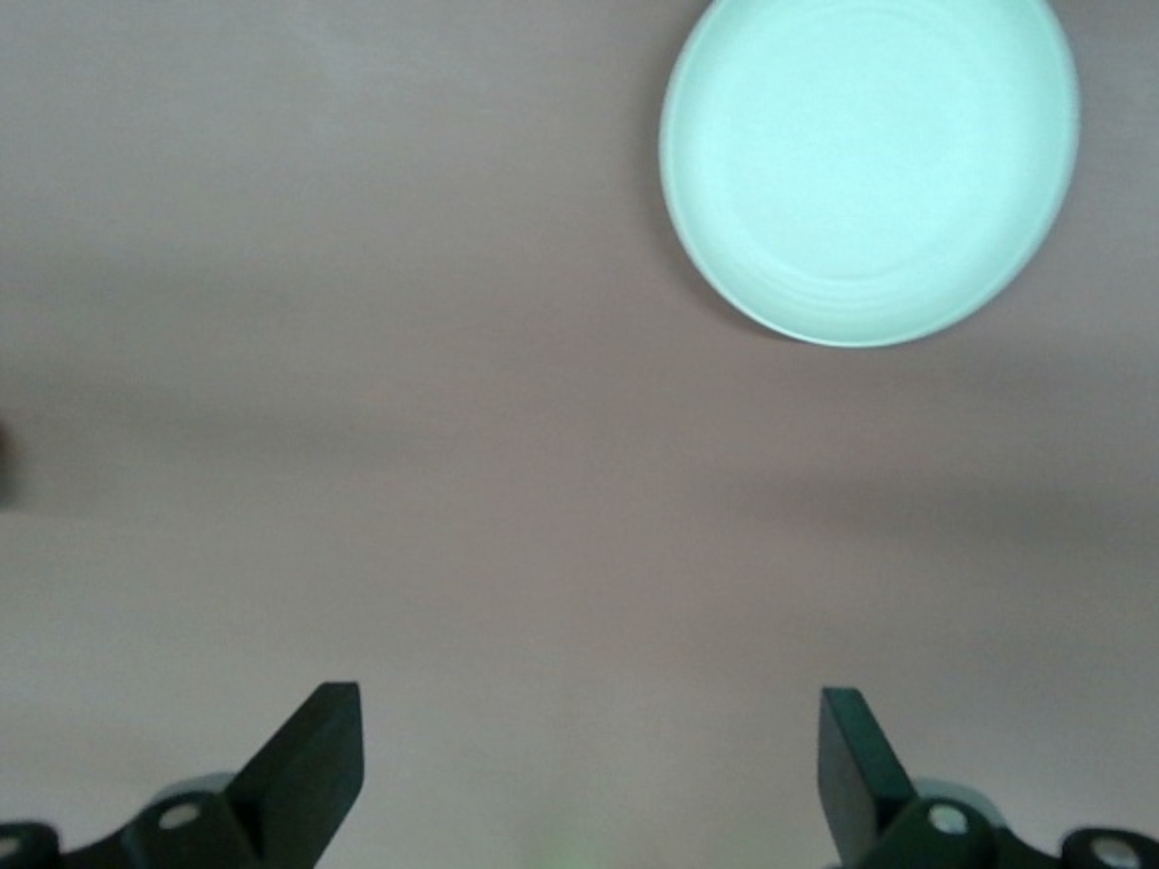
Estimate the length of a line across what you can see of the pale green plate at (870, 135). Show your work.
Real span: about 23.2 cm
Edge pixels: (658, 141), (1077, 141)
Apparent span = 1077 - 658 = 419 px
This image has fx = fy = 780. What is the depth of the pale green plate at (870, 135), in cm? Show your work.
Distance from the camera = focal length * real span / apparent span = 780 * 23.2 / 419 = 43.2 cm
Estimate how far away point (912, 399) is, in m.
0.50
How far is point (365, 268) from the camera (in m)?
0.50
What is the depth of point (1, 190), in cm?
49.4
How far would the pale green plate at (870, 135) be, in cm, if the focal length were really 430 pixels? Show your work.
Distance from the camera = focal length * real span / apparent span = 430 * 23.2 / 419 = 23.8 cm
